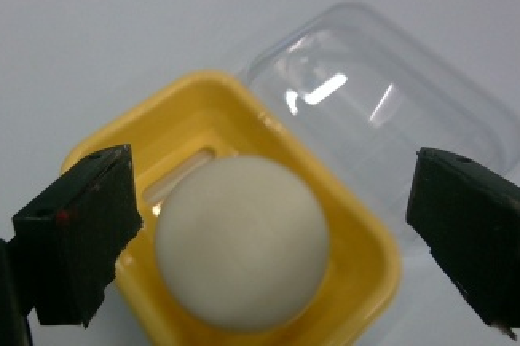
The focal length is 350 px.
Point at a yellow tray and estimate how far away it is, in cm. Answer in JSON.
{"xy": [201, 118], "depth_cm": 17.8}
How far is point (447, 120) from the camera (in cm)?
19.1
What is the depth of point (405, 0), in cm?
22.7
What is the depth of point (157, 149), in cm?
17.0
